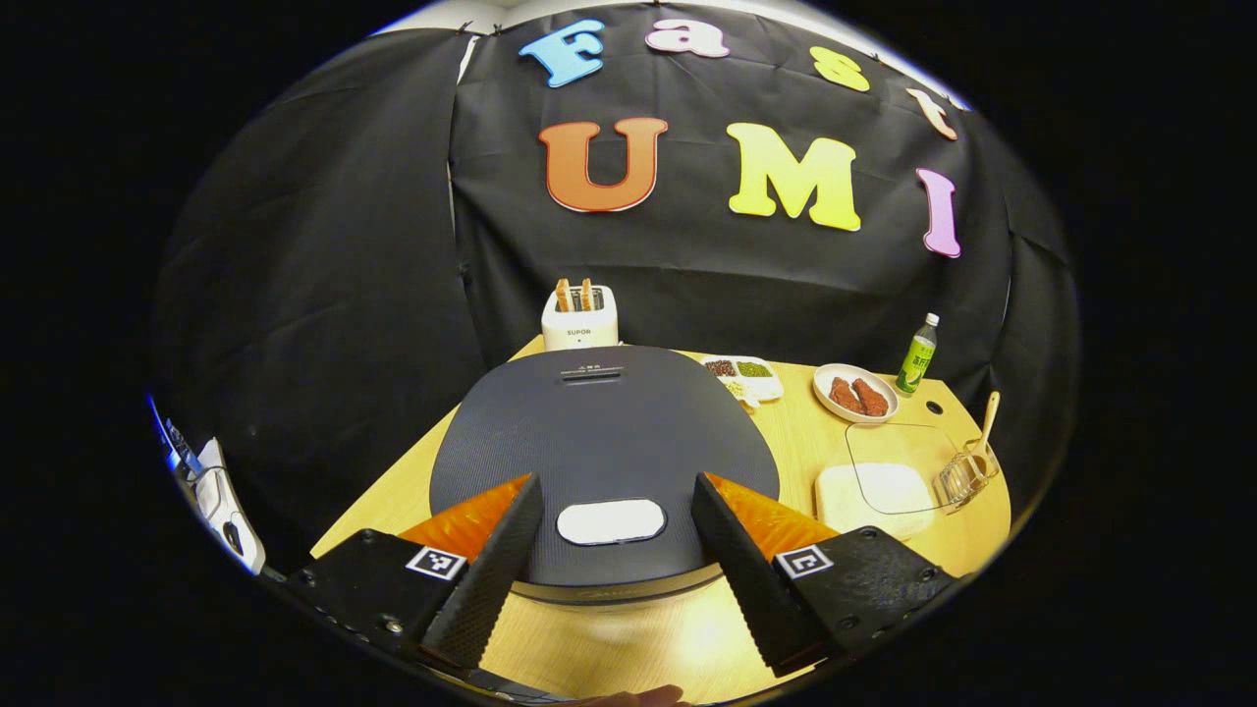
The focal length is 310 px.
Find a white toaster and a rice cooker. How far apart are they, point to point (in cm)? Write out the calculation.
White toaster: pixel (578, 319), depth ~ 49.7 cm
Rice cooker: pixel (604, 462), depth ~ 16.4 cm
Difference in the image plane ~ 15.0 cm
Depth difference = 49.7 - 16.4 = 33.3 cm
Distance = sqrt(difference in the image plane**2 + depth difference**2) = sqrt(15.0**2 + 33.3**2) = 36.5 cm
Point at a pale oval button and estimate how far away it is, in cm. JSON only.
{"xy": [610, 521], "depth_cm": 12.8}
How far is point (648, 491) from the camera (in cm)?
14.5
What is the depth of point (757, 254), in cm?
69.7
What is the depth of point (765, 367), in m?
0.638
